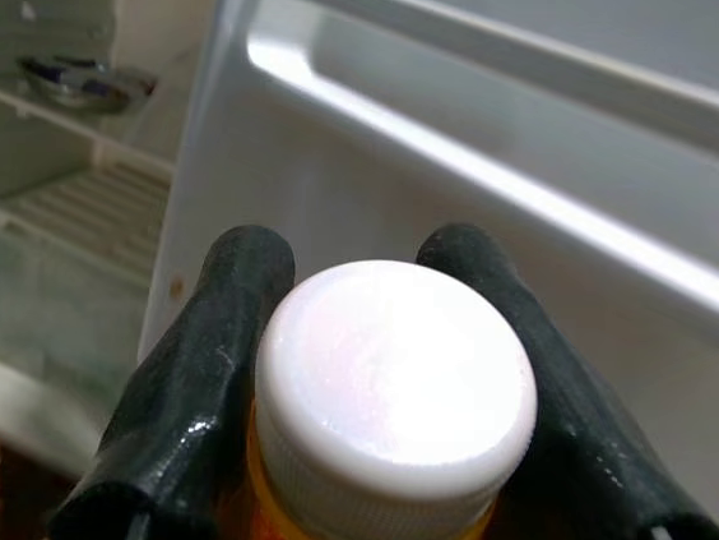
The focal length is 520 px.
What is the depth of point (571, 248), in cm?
16.1
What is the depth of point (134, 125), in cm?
59.9
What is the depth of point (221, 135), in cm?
25.9
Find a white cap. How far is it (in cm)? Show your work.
Location: (397, 405)
Endpoints: (256, 404), (536, 404)
Size in pixels = 536 - 256 = 280 px
True size ≈ 3.1 cm
Distance = focal length × true size / size in pixels = 520 × 3.1 / 280 = 5.8 cm
